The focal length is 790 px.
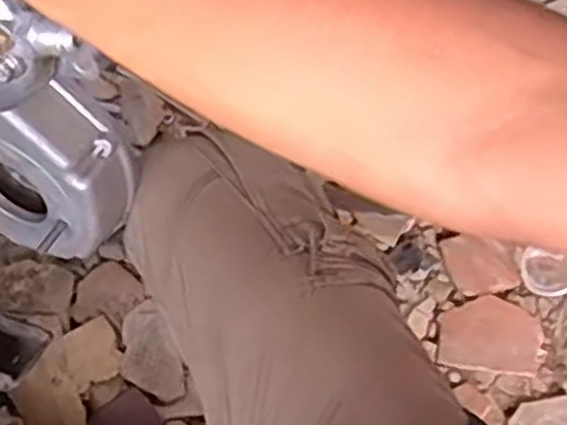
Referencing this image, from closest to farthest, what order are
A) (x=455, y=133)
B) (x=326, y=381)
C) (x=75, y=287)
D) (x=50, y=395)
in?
1. (x=455, y=133)
2. (x=326, y=381)
3. (x=50, y=395)
4. (x=75, y=287)

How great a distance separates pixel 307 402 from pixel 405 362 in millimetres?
75

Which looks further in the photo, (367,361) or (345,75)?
(367,361)

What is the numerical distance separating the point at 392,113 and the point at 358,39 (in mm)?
26

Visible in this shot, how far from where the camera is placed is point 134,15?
0.935 ft

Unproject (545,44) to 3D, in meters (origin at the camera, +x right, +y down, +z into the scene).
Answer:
(0.079, -0.051, 0.244)

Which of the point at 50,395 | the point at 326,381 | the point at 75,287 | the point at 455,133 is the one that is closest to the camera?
the point at 455,133

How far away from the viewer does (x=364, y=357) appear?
0.566m

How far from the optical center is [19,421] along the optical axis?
747 mm

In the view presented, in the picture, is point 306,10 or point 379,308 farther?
point 379,308

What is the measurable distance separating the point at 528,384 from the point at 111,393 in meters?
0.444

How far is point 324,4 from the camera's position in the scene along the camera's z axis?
256mm

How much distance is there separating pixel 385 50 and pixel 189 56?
0.238 ft

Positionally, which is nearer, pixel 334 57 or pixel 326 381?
pixel 334 57

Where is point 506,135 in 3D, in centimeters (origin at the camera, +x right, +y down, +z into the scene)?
(6.8, -2.4, 24.7)

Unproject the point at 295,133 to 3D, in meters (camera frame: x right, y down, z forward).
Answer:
(0.004, -0.028, 0.283)

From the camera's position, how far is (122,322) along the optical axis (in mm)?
842

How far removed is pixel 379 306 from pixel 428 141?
13.21 inches

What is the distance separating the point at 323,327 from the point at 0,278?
42.8 centimetres

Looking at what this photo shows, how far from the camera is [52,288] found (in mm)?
844

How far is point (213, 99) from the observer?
289 mm

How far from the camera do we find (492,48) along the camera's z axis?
247mm

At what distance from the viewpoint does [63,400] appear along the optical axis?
0.771m
